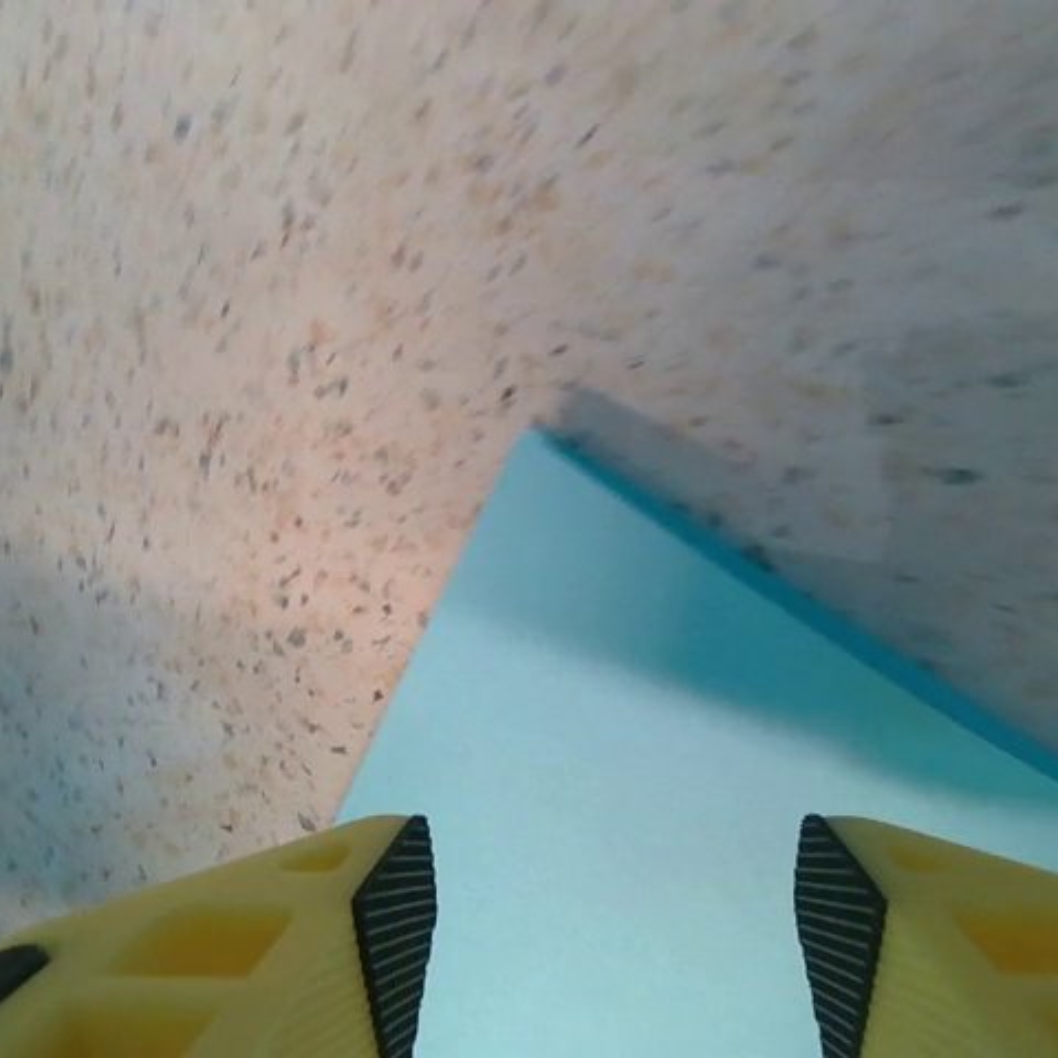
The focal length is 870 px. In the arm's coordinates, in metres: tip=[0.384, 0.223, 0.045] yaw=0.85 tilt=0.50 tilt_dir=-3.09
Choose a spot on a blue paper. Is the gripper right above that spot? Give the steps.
Blue paper: pixel (622, 717)
Spot straight below the gripper: (702, 746)
Error right in the picture ≈ -0.013 m
Error up in the picture ≈ 0.002 m
Picture right, in the arm's axes = (cos(yaw), sin(yaw)) = (cos(0.85), sin(0.85)) = (0.660, 0.751)
Picture up, in the arm's axes = (-sin(yaw), cos(yaw)) = (-0.751, 0.660)
Move = error right × picture right + error up × picture up = -0.013 × (0.660, 0.751) + 0.002 × (-0.751, 0.660) = (-0.010, -0.008) m
Goal = tip + move = (0.384, 0.223) + (-0.010, -0.008) = (0.374, 0.215) m
Length of the move = √((-0.010)² + (-0.008)²) = 0.013 m
Lined up (within 0.02 m)? 0.013 < 0.02, so yes
